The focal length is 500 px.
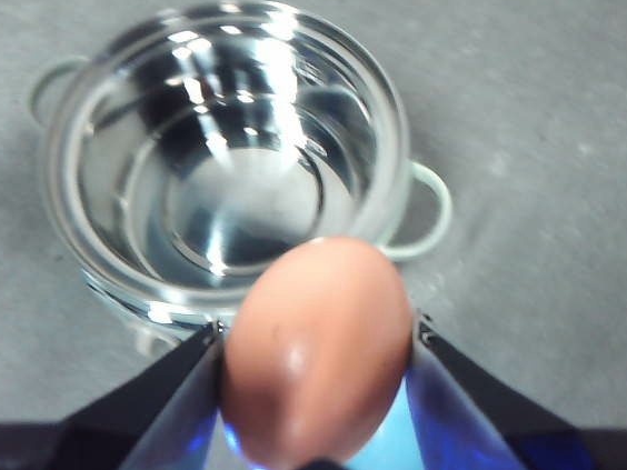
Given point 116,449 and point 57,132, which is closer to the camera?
point 116,449

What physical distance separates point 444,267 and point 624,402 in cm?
17.2

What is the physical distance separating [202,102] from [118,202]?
0.339 feet

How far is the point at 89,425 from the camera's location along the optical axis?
0.257 ft

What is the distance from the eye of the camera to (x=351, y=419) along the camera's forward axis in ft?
0.352

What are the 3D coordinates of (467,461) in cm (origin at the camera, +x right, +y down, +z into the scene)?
(3.0, 4.4, 9.8)

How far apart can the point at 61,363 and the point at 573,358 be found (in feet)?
1.350

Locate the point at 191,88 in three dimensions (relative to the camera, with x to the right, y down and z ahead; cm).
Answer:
(-9.3, -11.3, 38.6)

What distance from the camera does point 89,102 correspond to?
334 mm

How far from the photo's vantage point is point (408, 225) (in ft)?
1.469

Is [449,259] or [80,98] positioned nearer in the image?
[80,98]

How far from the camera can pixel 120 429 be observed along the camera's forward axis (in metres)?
0.081

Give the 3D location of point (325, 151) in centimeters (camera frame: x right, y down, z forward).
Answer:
(1.0, -6.9, 41.1)

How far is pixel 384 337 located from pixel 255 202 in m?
0.324

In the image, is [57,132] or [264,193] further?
[264,193]

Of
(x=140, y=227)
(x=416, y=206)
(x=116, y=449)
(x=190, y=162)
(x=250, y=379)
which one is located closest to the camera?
(x=116, y=449)

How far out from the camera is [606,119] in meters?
0.485

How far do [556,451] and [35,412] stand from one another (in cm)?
42.1

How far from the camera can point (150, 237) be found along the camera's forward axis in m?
0.389

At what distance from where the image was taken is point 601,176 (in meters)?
0.464

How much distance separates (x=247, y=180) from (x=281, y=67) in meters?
0.108

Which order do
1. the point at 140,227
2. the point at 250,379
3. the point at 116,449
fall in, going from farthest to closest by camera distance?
the point at 140,227 → the point at 250,379 → the point at 116,449

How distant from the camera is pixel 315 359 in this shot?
0.349 feet
